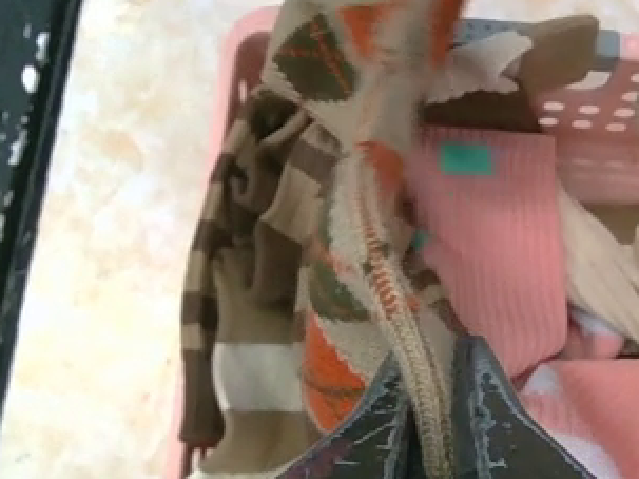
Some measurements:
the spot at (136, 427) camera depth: 15.6 inches
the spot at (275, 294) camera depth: 12.3 inches
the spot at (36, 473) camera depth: 15.6 inches
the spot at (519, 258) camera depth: 13.8 inches
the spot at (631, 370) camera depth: 12.4 inches
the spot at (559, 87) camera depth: 13.6 inches
